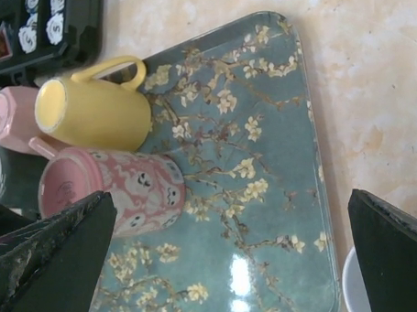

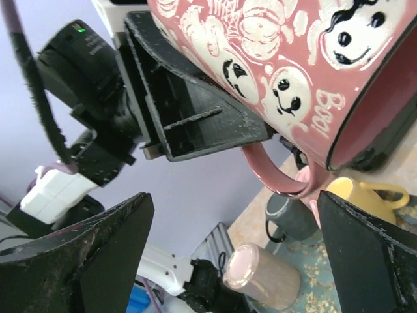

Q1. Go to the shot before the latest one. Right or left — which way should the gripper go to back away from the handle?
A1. right

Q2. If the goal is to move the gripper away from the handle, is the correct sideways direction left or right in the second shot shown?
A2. left

